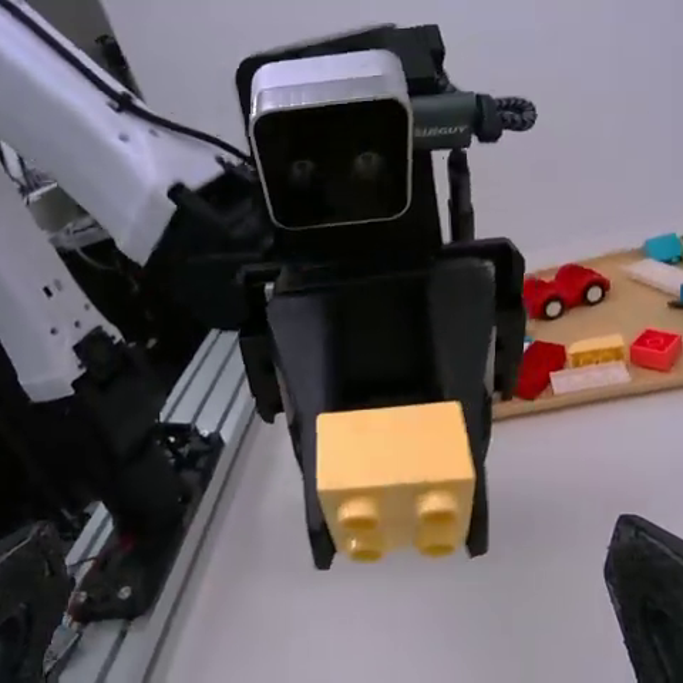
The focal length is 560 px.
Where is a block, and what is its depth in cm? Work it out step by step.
Pixel: (397, 461)
Opposite edges: (318, 491), (475, 475)
Apparent size = sqrt((475 - 318)^2 + (491 - 475)^2) = 158 px
Actual size: about 3.1 cm
Distance = focal length * actual size / apparent size = 560 * 3.1 / 158 = 11.0 cm
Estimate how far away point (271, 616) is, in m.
0.414
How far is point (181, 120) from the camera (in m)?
0.805
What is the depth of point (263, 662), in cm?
38.2
